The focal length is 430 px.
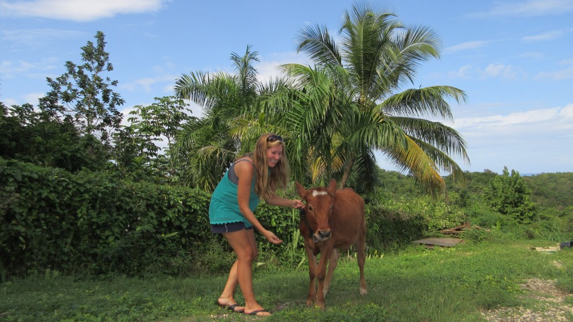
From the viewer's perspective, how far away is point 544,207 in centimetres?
2127

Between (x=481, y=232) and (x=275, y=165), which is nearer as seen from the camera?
(x=275, y=165)

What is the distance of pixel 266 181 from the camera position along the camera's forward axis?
4.67 metres

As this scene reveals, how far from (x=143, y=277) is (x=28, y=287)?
1806 mm

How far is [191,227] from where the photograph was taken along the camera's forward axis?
7993 millimetres

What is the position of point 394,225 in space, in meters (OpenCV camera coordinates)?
(3.60, 2.15, 14.41)

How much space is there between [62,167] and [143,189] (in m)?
3.16

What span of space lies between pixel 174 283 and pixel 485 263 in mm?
6169

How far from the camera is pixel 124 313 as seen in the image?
14.5 feet

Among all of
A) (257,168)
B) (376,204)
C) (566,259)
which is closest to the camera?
(257,168)

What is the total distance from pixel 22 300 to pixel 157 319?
1.50m

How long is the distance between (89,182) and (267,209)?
4.02 meters

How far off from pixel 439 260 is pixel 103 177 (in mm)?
7744

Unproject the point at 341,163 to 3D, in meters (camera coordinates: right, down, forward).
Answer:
(1.84, 0.07, 14.37)

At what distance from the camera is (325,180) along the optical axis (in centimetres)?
1326

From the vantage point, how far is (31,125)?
9.09m

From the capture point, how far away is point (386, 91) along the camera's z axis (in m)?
15.0

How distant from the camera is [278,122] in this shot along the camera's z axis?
10057 mm

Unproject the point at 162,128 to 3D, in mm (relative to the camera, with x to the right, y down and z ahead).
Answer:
(-4705, -1256, 16503)

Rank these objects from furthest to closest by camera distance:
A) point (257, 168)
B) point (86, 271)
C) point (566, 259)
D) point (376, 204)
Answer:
1. point (376, 204)
2. point (566, 259)
3. point (86, 271)
4. point (257, 168)

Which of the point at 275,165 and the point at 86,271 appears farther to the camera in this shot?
the point at 86,271

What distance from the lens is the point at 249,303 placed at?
4.65 m
